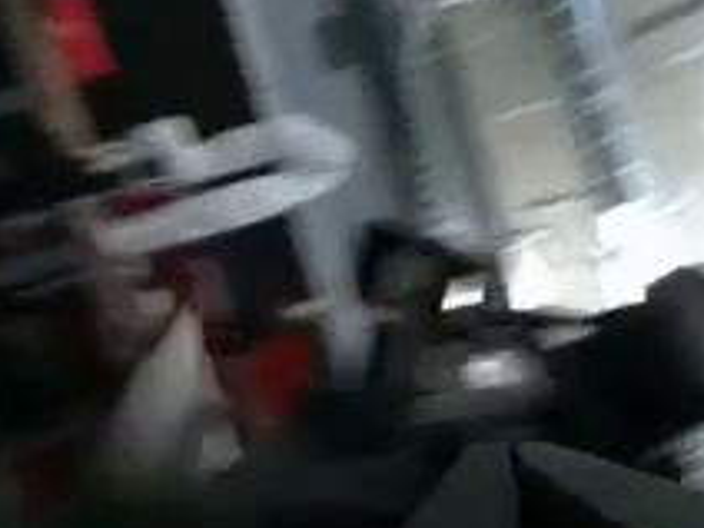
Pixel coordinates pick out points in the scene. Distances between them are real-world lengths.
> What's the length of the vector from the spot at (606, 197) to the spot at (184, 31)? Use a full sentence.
Between the spot at (606, 197) and the spot at (184, 31), the distance is 1866 millimeters.
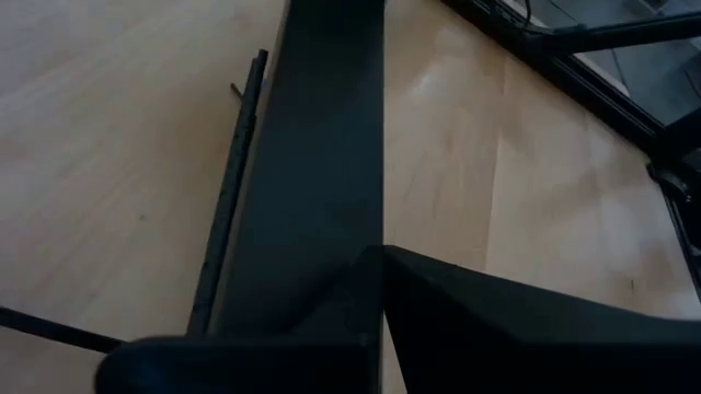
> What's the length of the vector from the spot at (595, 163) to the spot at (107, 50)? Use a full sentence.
Between the spot at (595, 163) and the spot at (107, 50), the distance is 447 millimeters.
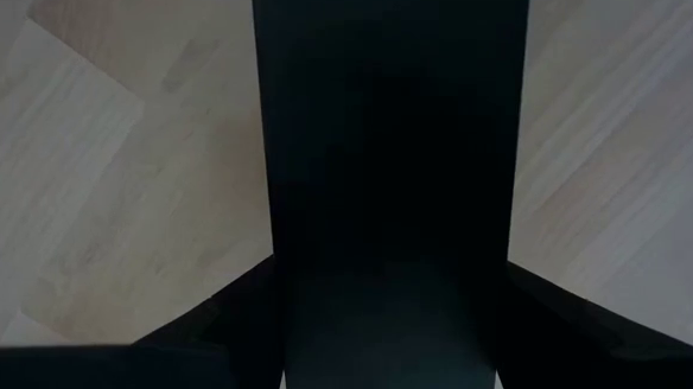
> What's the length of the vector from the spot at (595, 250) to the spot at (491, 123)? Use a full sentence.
Between the spot at (595, 250) and the spot at (491, 123), the distance is 110 millimeters.
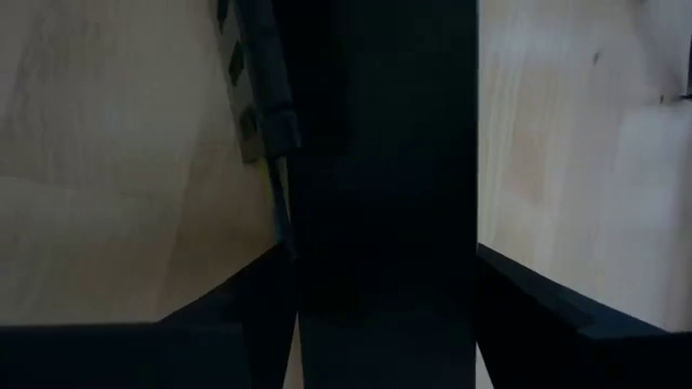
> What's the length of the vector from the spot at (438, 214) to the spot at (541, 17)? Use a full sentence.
Between the spot at (438, 214) and the spot at (541, 17), the distance is 152 millimeters.
